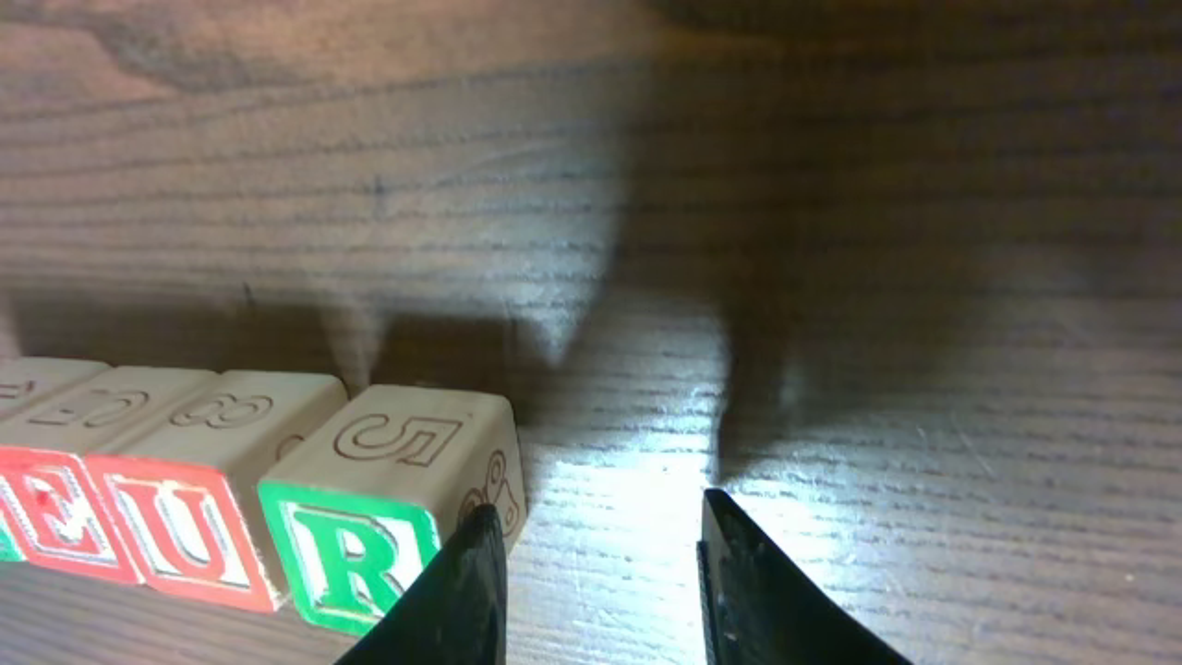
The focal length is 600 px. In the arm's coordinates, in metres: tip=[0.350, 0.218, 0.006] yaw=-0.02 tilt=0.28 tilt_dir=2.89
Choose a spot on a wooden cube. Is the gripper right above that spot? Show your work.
Wooden cube: pixel (63, 529)
Where the gripper would land: (609, 490)
Offset right in the picture ≈ -0.094 m
Offset up in the picture ≈ -0.007 m
Picture right, in the arm's axes = (cos(yaw), sin(yaw)) = (cos(-0.02), sin(-0.02)) = (1.000, -0.020)
Picture up, in the arm's axes = (-sin(yaw), cos(yaw)) = (0.020, 1.000)
Move = offset right × picture right + offset up × picture up = -0.094 × (1.000, -0.020) + (-0.007) × (0.020, 1.000) = (-0.094, -0.005) m
Target = tip + move = (0.350, 0.218) + (-0.094, -0.005) = (0.256, 0.213) m
Distance to move = √((-0.094)² + (-0.005)²) = 0.094 m
Lined up (within 0.02 m)? 0.094 ≥ 0.02, so no
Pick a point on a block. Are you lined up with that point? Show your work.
Block: pixel (412, 459)
Where the gripper would land: (609, 490)
Offset right in the picture ≈ -0.026 m
Offset up in the picture ≈ 0.014 m
Picture right, in the arm's axes = (cos(yaw), sin(yaw)) = (cos(-0.02), sin(-0.02)) = (1.000, -0.020)
Picture up, in the arm's axes = (-sin(yaw), cos(yaw)) = (0.020, 1.000)
Move = offset right × picture right + offset up × picture up = -0.026 × (1.000, -0.020) + 0.014 × (0.020, 1.000) = (-0.026, 0.015) m
Target = tip + move = (0.350, 0.218) + (-0.026, 0.015) = (0.324, 0.233) m
Distance to move = √((-0.026)² + 0.015²) = 0.030 m
Lined up (within 0.02 m)? 0.030 ≥ 0.02, so no
